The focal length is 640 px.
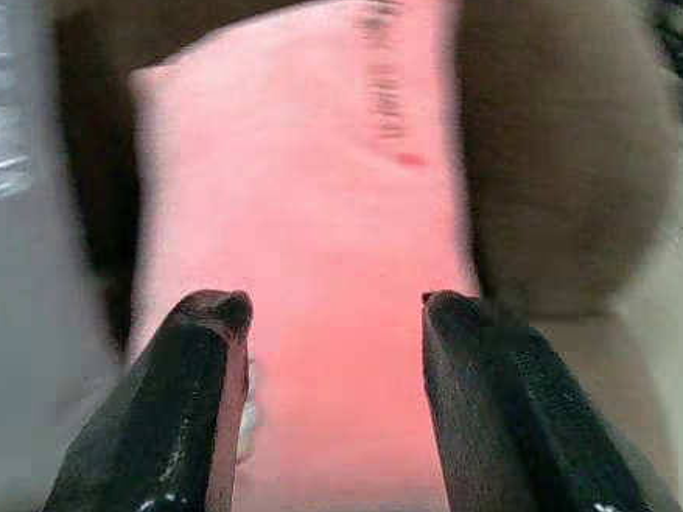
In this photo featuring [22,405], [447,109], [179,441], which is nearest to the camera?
[179,441]

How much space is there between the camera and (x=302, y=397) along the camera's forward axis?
387 millimetres

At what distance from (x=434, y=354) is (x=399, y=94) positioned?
1.247 ft

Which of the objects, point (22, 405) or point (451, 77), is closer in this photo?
point (22, 405)

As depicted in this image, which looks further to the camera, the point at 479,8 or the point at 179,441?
the point at 479,8

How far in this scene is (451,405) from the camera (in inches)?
3.53

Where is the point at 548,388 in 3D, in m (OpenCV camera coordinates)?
(0.022, 0.014, 0.071)

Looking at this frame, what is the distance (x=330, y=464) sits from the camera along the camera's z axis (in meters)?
0.39

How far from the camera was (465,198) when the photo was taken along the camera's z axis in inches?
21.00

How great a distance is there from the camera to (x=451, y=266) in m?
0.44

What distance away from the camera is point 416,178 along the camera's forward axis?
17.36 inches

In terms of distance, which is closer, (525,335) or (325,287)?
(525,335)

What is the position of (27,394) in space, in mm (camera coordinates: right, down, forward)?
(-202, 90, 394)

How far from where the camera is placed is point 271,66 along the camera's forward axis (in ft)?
1.50

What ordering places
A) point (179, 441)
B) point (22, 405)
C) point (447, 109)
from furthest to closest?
1. point (447, 109)
2. point (22, 405)
3. point (179, 441)

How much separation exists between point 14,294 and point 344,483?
242mm

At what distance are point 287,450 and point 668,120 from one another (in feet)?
1.11

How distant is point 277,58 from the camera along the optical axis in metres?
0.46

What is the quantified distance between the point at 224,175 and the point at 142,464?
390 mm

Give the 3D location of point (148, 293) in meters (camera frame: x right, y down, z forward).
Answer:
(-0.137, 0.027, 0.442)

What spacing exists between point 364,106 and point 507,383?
393mm

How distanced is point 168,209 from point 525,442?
41.4 cm

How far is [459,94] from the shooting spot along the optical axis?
497 mm
